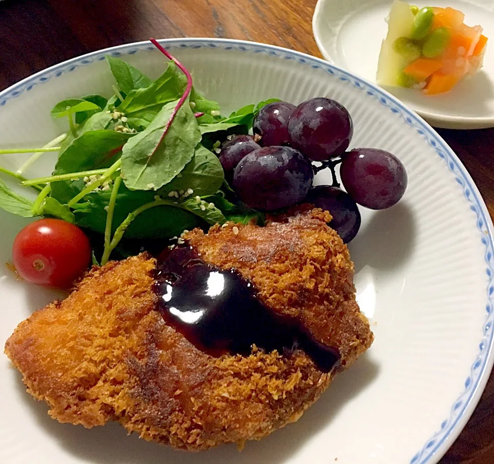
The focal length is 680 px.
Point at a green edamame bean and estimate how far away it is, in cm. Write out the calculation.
Location: (422, 23)
Edge pixels: (415, 39), (429, 6)
Size in the image = √((429 - 415)² + (39 - 6)²) = 36 px
True size ≈ 1.6 cm
Distance = focal length × true size / size in the image = 680 × 1.6 / 36 = 30.2 cm
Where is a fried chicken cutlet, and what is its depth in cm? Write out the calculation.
Location: (167, 367)
Edge pixels: (28, 385), (352, 297)
Size in the image = √((352 - 28)² + (385 - 297)²) = 336 px
True size ≈ 10.8 cm
Distance = focal length × true size / size in the image = 680 × 10.8 / 336 = 21.9 cm
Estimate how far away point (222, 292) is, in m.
0.219
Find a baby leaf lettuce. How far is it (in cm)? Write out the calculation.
Location: (160, 149)
Edge pixels: (127, 187), (192, 113)
Size in the image = √((192 - 127)² + (187 - 113)²) = 98 px
True size ≈ 3.6 cm
Distance = focal length × true size / size in the image = 680 × 3.6 / 98 = 25.0 cm
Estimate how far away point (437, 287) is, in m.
0.239
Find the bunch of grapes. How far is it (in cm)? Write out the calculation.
Location: (293, 169)
Edge pixels: (225, 142), (406, 187)
Size in the image = √((406 - 225)² + (187 - 142)²) = 187 px
True size ≈ 6.8 cm
Distance = focal length × true size / size in the image = 680 × 6.8 / 187 = 24.7 cm
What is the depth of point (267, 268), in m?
0.226
